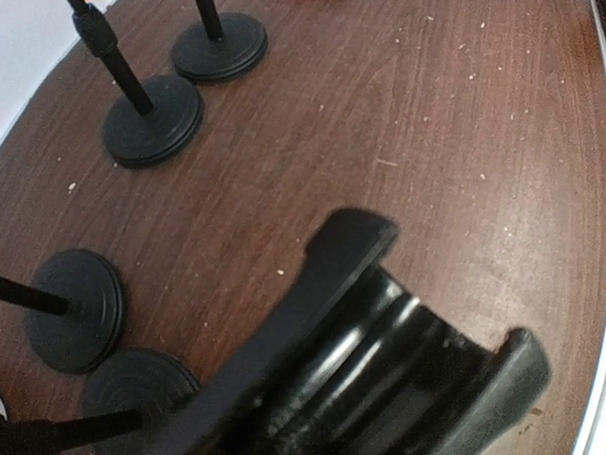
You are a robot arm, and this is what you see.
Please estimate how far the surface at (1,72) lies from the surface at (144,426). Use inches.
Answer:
18.6 inches
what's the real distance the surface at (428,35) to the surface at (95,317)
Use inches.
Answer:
17.3 inches
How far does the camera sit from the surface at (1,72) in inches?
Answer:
13.8 inches
